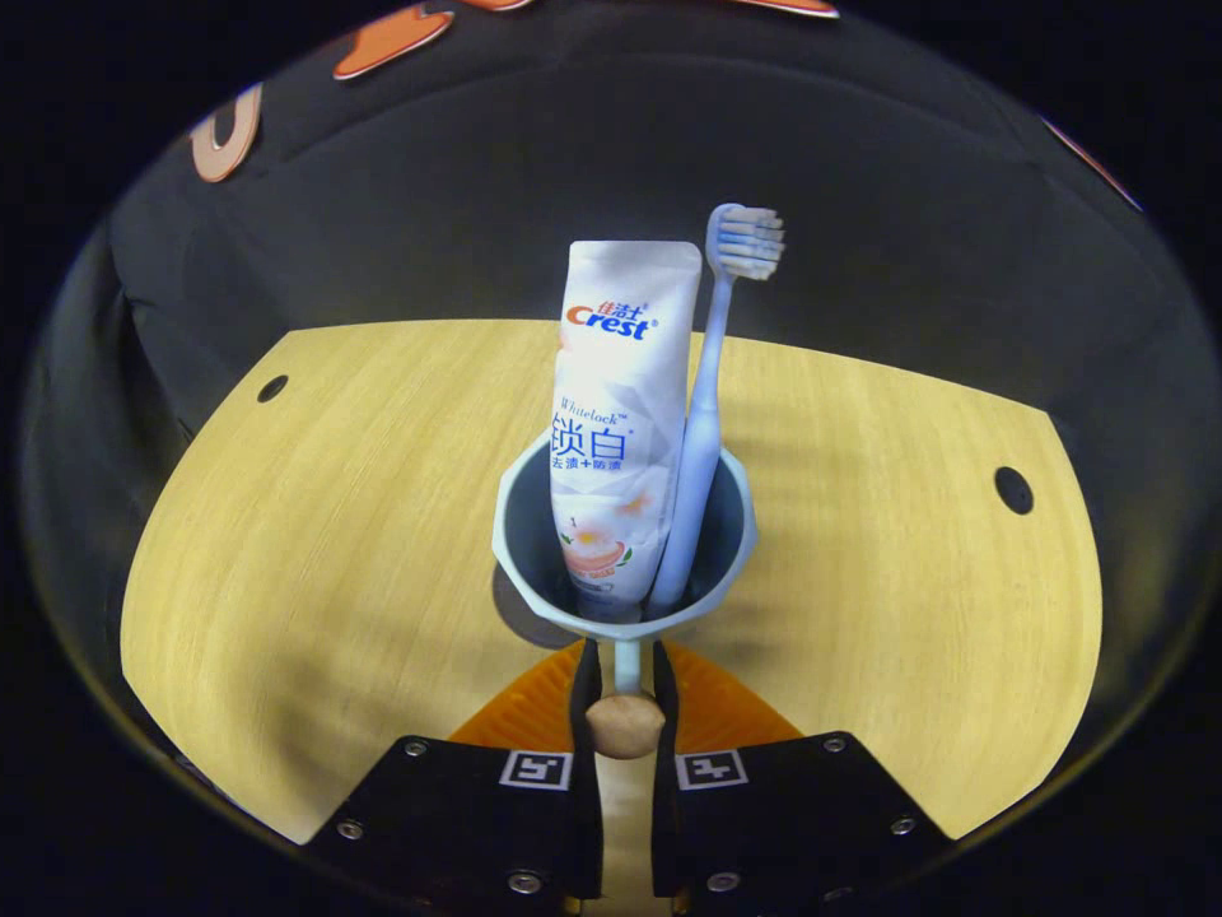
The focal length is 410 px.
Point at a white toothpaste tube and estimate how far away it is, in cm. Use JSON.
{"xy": [634, 278], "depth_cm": 8.7}
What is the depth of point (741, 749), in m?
0.065
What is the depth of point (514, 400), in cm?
28.8
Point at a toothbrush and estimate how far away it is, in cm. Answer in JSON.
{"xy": [742, 231], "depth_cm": 7.5}
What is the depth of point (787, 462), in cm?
24.5
